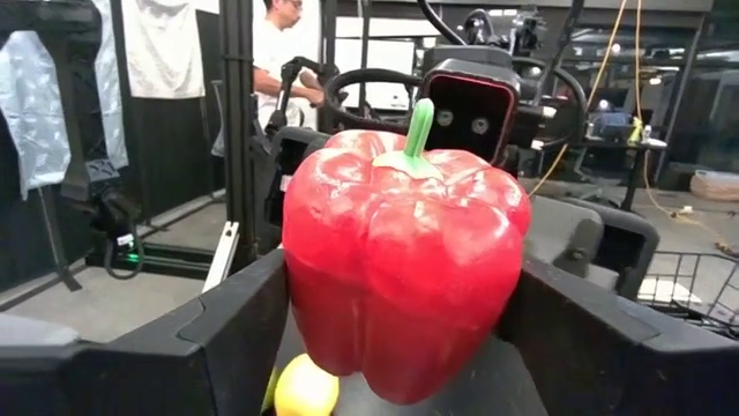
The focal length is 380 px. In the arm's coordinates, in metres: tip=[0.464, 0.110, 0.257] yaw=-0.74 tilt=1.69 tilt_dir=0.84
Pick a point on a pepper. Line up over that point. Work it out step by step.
Pepper: at (403, 254)
Going straight down, the gripper lands at: (404, 268)
Error right in the image: about -0.004 m
Error up in the image: about -0.025 m (measured parallel to the ground, though from here the point appears above the landing spot)
Image right, in the arm's axes = (cos(yaw), sin(yaw)) = (cos(-0.74), sin(-0.74)) = (0.738, -0.674)
Image up, in the arm's axes = (-sin(yaw), cos(yaw)) = (0.674, 0.738)
Move = error right * image right + error up * image up = -0.004 * (0.738, -0.674) + (-0.025) * (0.674, 0.738) = (-0.020, -0.016) m
Goal = tip + move = (0.464, 0.110) + (-0.020, -0.016) = (0.444, 0.094) m
Distance to move = sqrt((-0.020)^2 + (-0.016)^2) = 0.026 m
Lined up before moving (within 0.02 m)? 0.026 >= 0.02, so no
